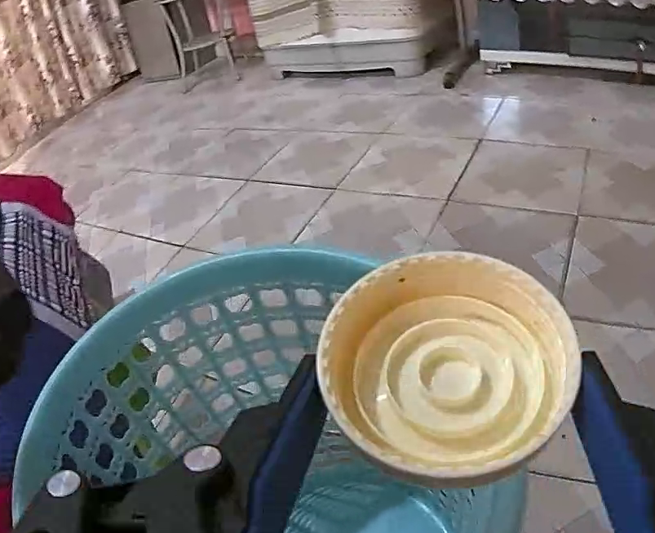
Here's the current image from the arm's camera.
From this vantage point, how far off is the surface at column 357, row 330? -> Approx. 0.4 ft
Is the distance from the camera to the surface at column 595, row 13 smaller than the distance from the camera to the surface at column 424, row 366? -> No
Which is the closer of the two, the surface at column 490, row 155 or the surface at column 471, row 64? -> The surface at column 490, row 155
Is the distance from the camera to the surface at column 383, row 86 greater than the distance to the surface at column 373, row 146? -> Yes
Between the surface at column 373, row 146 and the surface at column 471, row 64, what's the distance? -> Approx. 2.3 ft
